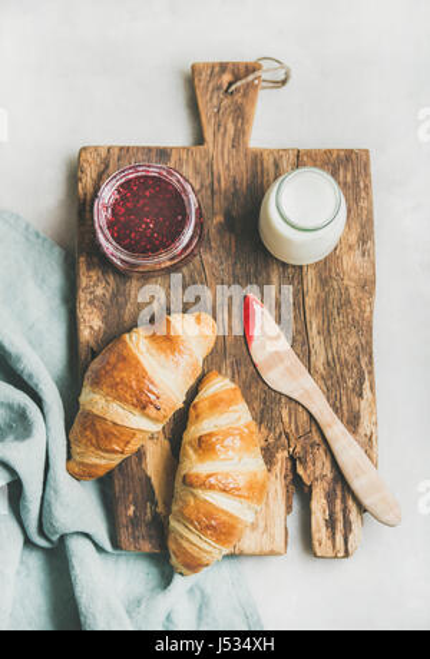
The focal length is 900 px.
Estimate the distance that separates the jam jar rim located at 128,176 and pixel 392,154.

8.3 in

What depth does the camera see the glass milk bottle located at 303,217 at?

23.3 in

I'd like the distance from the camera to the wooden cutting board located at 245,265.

25.6 in

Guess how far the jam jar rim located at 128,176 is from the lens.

24.3 in

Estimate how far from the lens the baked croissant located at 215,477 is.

23.4 in

